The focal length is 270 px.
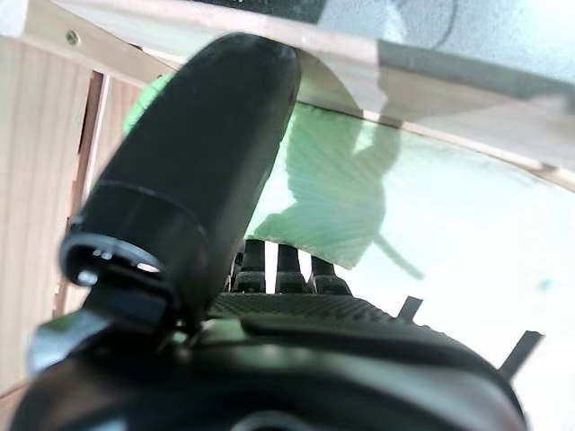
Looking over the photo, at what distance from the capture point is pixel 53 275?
0.22 metres

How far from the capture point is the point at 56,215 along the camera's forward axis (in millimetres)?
205

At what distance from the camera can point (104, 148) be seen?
0.708 ft

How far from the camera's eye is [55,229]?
208 millimetres

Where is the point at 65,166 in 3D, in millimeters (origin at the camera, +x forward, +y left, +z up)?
(196, 143, 35)

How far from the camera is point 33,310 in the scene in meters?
0.22

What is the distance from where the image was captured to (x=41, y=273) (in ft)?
0.70

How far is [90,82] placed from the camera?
0.19 m

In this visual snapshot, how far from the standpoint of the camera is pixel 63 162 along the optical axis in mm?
193

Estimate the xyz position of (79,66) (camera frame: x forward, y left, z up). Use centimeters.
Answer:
(17.6, 12.0, 9.6)
